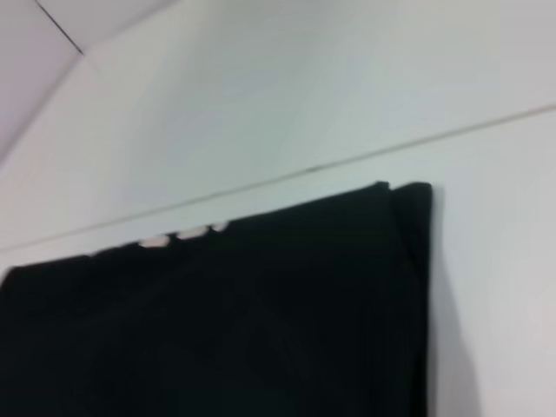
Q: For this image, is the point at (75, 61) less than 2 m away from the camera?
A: Yes
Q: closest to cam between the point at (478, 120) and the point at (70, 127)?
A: The point at (478, 120), by the look of it.
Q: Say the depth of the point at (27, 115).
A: It's 1.055 m away.
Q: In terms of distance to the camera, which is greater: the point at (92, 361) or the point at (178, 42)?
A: The point at (178, 42) is further away.
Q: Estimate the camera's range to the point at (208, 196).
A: The camera is 0.529 m from the point at (208, 196).
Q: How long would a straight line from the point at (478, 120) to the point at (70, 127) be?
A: Close to 0.728 m.
